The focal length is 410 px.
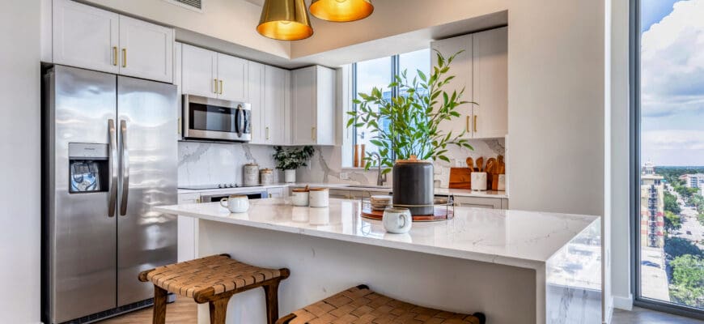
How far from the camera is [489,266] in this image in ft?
4.26

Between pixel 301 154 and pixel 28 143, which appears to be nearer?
pixel 28 143

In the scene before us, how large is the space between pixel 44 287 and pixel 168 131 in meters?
1.33

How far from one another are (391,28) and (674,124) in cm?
231

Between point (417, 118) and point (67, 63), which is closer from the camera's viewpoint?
point (417, 118)

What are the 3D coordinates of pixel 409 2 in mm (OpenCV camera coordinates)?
(490, -1373, 3541)

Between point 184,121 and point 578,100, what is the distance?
3176mm

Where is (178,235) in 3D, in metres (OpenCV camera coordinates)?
(-1.41, 0.60, 3.35)

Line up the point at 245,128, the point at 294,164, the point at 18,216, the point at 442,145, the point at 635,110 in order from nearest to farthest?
the point at 442,145 → the point at 18,216 → the point at 635,110 → the point at 245,128 → the point at 294,164

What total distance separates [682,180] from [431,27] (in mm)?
2195

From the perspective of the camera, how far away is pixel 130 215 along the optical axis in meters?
3.02

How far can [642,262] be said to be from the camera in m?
3.16

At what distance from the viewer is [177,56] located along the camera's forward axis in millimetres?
3723

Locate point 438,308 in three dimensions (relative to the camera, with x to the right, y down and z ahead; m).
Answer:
(0.30, 0.50, 1.41)

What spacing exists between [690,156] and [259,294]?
10.2 feet

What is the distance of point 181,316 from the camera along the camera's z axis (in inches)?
114

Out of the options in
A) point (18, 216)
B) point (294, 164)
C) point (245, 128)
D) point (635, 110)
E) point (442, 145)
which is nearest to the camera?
point (442, 145)

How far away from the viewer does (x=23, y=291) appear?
2596mm

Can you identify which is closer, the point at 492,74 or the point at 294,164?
the point at 492,74

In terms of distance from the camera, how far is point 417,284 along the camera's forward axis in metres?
1.46

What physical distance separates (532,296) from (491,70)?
259cm

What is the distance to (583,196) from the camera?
2.68 meters

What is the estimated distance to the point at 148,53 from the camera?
322 centimetres
